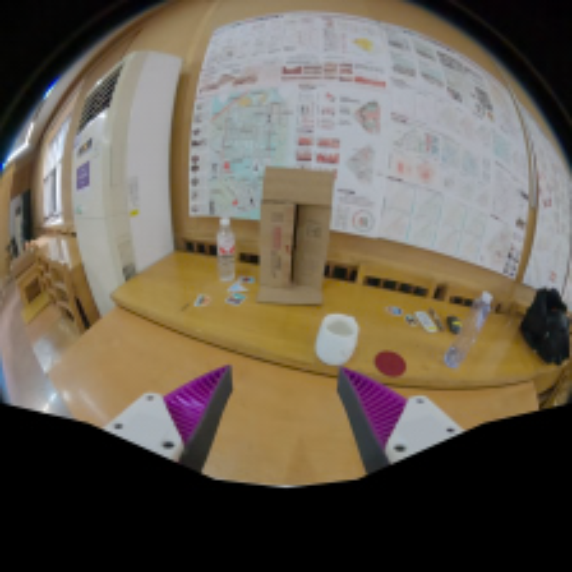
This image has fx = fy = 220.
- Across, is the white cup bigger than 15 centimeters? Return JSON.
- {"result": false}
- What's the camera depth reading for the long wooden counter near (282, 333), in cm? Return JSON.
- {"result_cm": 58.8}
- How far off is the wooden table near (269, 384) from whoever took this picture, in cm? Return JSON.
- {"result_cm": 49.3}
